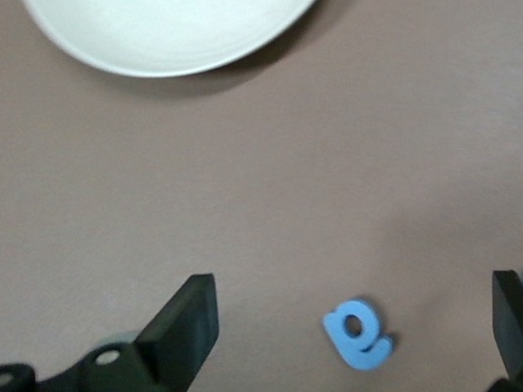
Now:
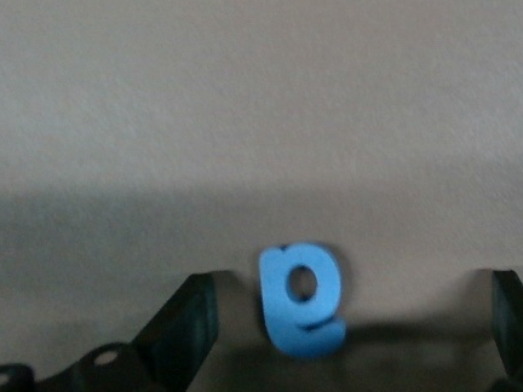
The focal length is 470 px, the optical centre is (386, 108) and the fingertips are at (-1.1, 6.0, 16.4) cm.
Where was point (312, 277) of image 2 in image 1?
[357, 319]
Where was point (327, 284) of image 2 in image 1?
[368, 321]
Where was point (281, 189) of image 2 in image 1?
[317, 277]
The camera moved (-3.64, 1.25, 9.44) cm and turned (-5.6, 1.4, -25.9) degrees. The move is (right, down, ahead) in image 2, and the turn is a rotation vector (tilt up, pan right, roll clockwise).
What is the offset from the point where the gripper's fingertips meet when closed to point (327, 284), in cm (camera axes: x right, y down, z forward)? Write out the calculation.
Match in image 1: (368, 321)
Lens distortion: small
Corrected for the turn = (368, 321) rotated by (5.6, -1.4, 25.9) degrees = (279, 240)
Shift in x = 279 − 327 = -48 px
Pixels from centre = 279 − 386 = -107 px
Depth = (focal length × move right − pixels from centre × move ahead) ÷ shift = (470 × (-3.64) − (-107) × 9.44) ÷ (-48) = (-1710.8 − (-1010.08)) ÷ (-48) = -700.72 ÷ (-48) = 14.6 cm
Right of the camera = (x − centre x) × depth ÷ focal length = (327 − 386) × 14.6 ÷ 470 = -1.8 cm
Down from the camera = (y − centre y) × depth ÷ focal length = (284 − 108) × 14.6 ÷ 470 = 5.5 cm
From the fingertips = (right, down, depth) − fingertips = (-1.8, 5.5, 14.6) − (-1.1, 6.0, 16.4) = (-0.7, -0.5, -1.8) cm
Would the fingertips close on that exact spot? yes
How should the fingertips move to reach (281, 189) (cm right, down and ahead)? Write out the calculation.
Match in image 1: (317, 277)
Lens distortion: small
Corrected for the turn = (317, 277) rotated by (5.6, -1.4, 25.9) degrees = (252, 181)
Shift in x = 252 − 281 = -29 px
Pixels from centre = 252 − 386 = -134 px
Depth = (focal length × move right − pixels from centre × move ahead) ÷ shift = (470 × (-3.64) − (-134) × 9.44) ÷ (-29) = (-1710.8 − (-1264.96)) ÷ (-29) = -445.84 ÷ (-29) = 15.4 cm
Right of the camera = (x − centre x) × depth ÷ focal length = (281 − 386) × 15.4 ÷ 470 = -3.4 cm
Down from the camera = (y − centre y) × depth ÷ focal length = (189 − 108) × 15.4 ÷ 470 = 2.7 cm
From the fingertips = (right, down, depth) − fingertips = (-3.4, 2.7, 15.4) − (-1.1, 6.0, 16.4) = (-2.3, -3.3, -1.0) cm
Would the fingertips close on that exact spot? no
